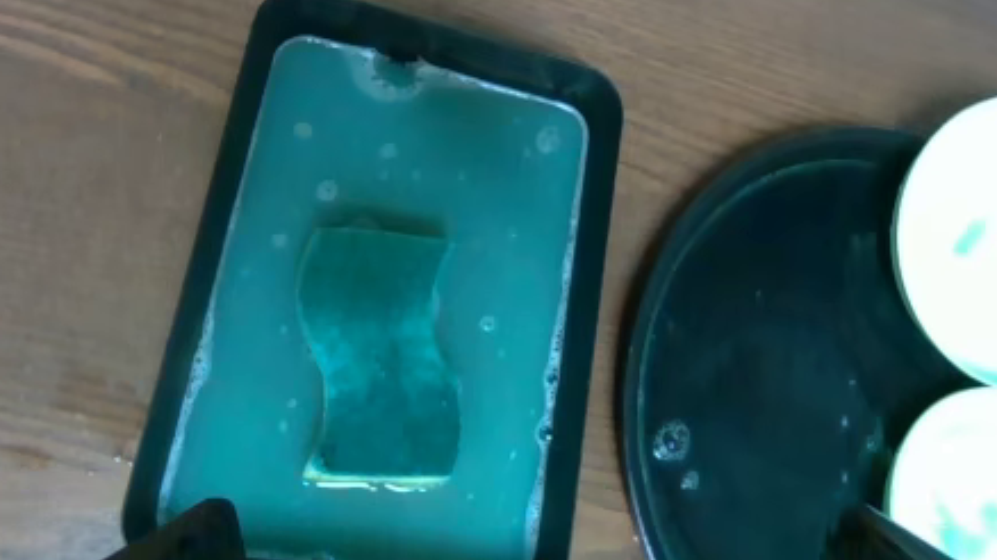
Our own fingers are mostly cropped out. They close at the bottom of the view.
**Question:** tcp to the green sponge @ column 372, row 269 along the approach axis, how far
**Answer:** The approach depth from the fingertips to the green sponge @ column 372, row 269 is about 0.252m.

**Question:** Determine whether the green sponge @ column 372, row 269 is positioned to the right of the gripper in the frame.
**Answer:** nope

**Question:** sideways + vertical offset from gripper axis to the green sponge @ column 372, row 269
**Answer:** In the gripper's frame, pointing the fingers straight at the green sponge @ column 372, row 269 calls for a shift of 0.079m left and 0.080m down.

